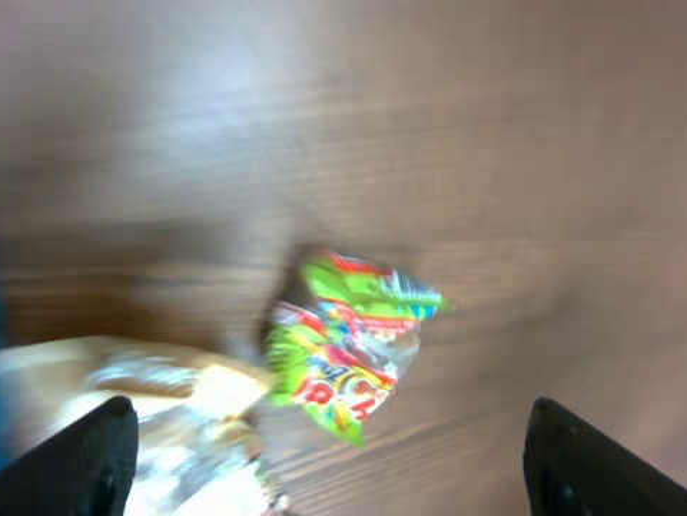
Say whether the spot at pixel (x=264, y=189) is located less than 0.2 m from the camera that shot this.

No

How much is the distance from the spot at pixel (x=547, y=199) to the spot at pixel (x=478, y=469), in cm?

27.1

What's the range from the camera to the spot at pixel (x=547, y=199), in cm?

41.0

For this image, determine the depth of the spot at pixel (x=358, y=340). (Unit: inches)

12.4

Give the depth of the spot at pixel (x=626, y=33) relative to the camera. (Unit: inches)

15.6

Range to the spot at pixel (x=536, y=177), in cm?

39.9

